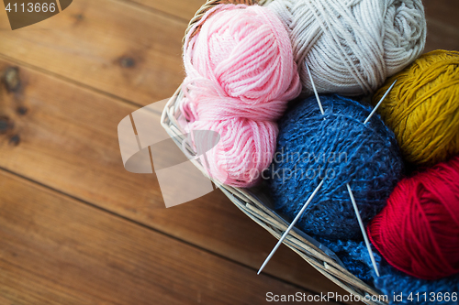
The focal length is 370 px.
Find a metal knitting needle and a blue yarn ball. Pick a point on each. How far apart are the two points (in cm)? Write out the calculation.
Metal knitting needle: at (290, 226), depth ≈ 26.9 cm
Blue yarn ball: at (332, 163), depth ≈ 26.3 cm
Gap across the image ≈ 5.5 cm
Depth gap = 26.9 - 26.3 = 0.6 cm
Straight-line distance = sqrt(gap across the image^2 + depth gap^2) = sqrt(5.5^2 + 0.6^2) = 5.5 cm
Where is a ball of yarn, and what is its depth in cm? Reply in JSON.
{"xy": [239, 87], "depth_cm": 26.4}
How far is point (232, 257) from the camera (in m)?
0.354
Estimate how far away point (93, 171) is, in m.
0.368
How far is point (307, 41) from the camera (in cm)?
27.9
